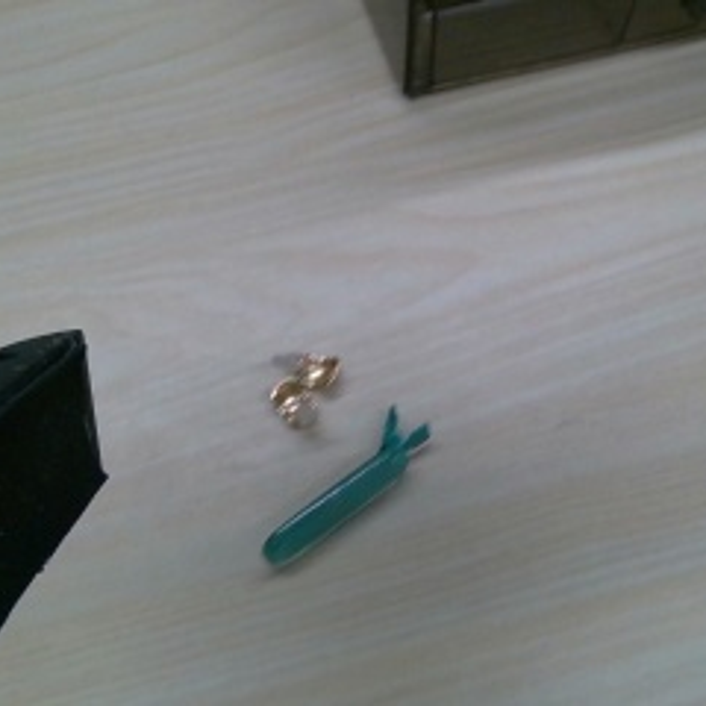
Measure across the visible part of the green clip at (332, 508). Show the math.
True span ≈ 4.9 cm
Edge pixels: (277, 567), (405, 433)
Apparent span = √((405 − 277)² + (567 − 433)²) = 185 px
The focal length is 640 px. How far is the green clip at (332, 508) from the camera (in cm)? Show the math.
Depth = focal length × true span ÷ apparent span = 640 × 4.9 ÷ 185 = 17.0 cm
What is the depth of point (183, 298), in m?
0.201
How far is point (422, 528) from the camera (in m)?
0.171
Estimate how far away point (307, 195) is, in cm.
21.4
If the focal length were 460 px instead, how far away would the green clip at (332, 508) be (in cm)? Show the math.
Depth = focal length × true span ÷ apparent span = 460 × 4.9 ÷ 185 = 12.2 cm
